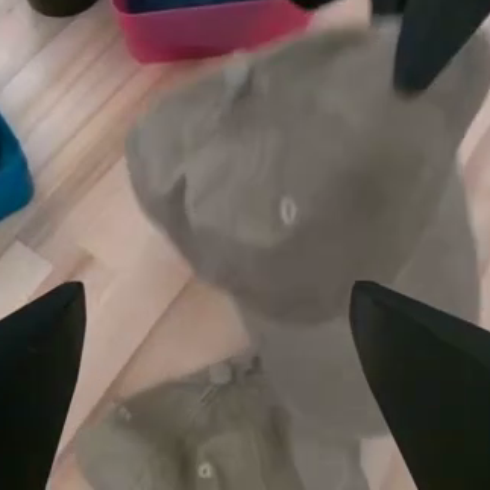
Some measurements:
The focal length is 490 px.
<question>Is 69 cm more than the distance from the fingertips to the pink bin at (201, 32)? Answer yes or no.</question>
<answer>yes</answer>
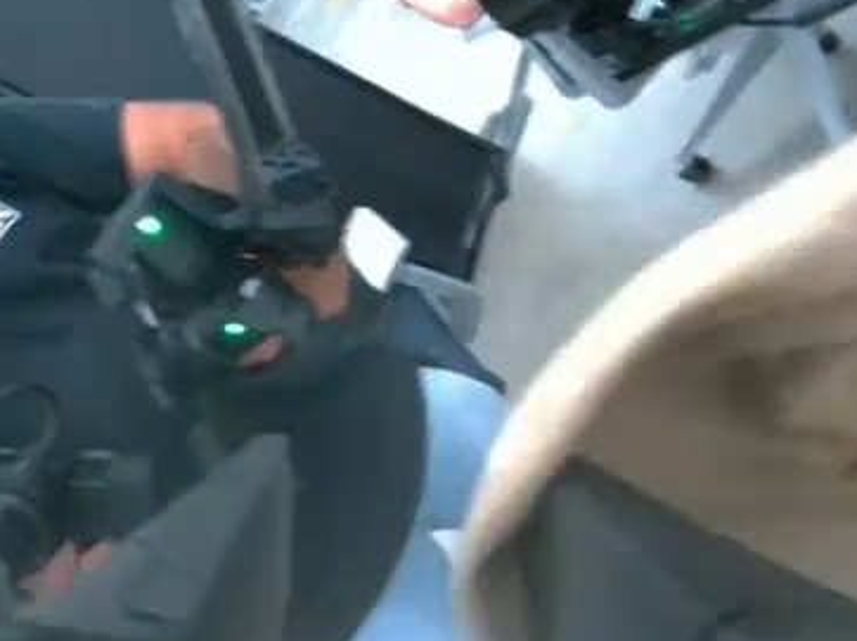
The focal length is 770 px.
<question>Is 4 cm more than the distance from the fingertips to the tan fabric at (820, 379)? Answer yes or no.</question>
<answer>no</answer>
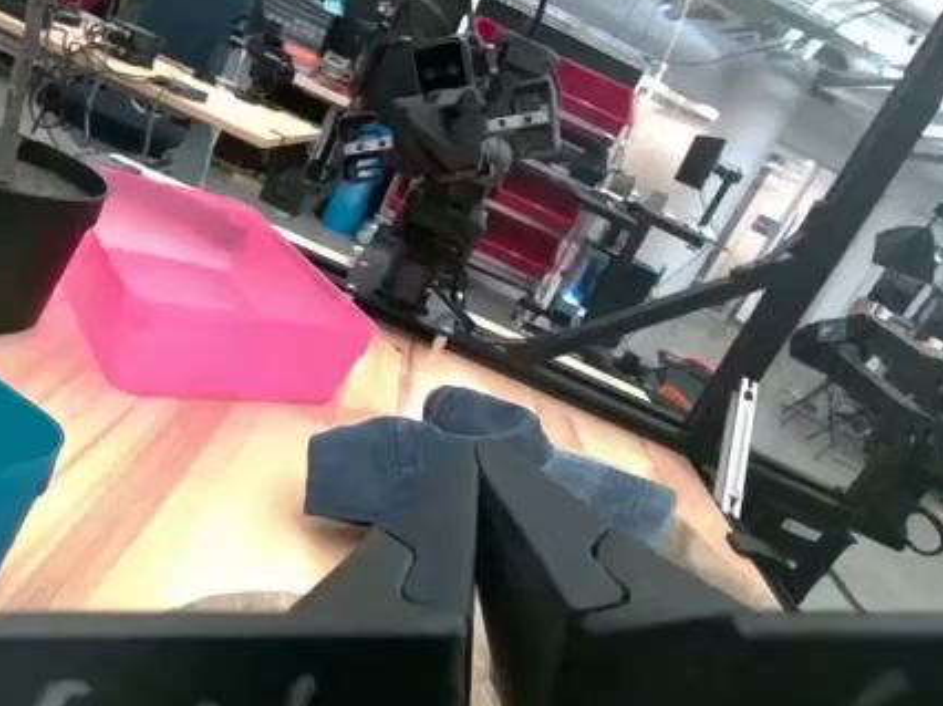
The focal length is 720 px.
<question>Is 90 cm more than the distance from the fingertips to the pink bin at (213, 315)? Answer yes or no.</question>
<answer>yes</answer>
